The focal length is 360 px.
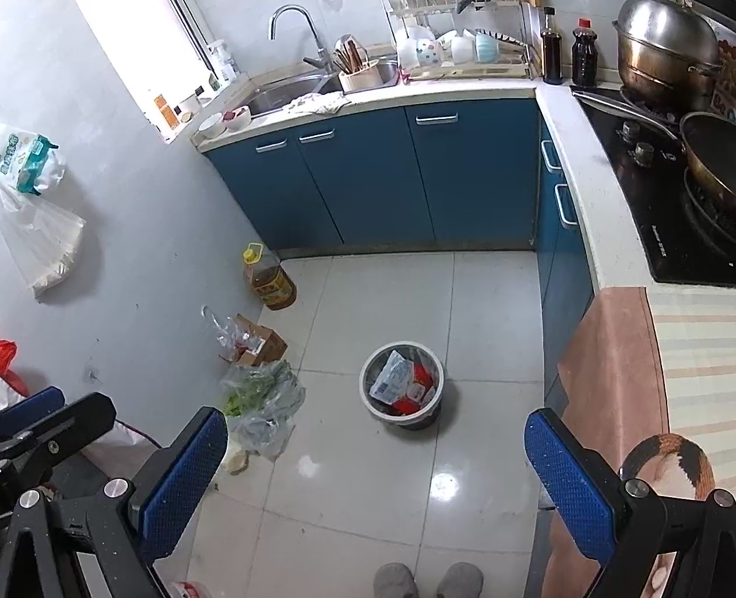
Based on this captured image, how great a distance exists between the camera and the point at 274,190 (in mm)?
1410

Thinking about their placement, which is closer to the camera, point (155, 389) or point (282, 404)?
point (155, 389)

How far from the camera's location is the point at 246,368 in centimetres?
131.0

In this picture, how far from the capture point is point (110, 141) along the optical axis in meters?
0.858

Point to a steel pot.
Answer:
(664, 46)

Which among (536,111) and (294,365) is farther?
(294,365)

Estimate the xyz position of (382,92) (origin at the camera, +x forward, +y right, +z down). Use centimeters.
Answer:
(101.9, 4.4, -65.9)

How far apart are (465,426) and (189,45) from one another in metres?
2.006

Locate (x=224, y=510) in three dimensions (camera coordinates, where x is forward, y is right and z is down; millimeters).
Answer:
(1158, -567, 818)

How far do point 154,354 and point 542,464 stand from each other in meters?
1.251

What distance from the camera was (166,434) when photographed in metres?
1.073

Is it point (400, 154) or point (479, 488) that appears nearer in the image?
point (479, 488)

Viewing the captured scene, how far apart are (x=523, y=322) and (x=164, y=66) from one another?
1.799m

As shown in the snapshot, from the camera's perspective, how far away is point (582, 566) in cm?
33.1

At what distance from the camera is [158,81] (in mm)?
1083

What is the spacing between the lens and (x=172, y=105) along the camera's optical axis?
1.154 metres

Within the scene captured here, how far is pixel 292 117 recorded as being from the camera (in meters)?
1.092

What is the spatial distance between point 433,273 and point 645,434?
122.6 cm
